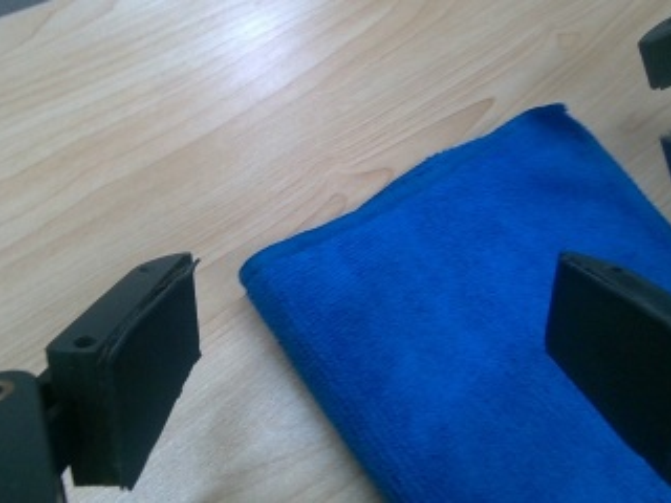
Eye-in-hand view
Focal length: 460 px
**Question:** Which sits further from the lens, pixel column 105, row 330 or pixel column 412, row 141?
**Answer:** Pixel column 412, row 141, by depth.

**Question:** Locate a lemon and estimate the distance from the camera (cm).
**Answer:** There isn't a lemon in this view.

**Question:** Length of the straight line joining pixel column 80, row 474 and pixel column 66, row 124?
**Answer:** I'd say 17.0 cm.

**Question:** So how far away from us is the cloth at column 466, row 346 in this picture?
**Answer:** It's 15.3 cm away.

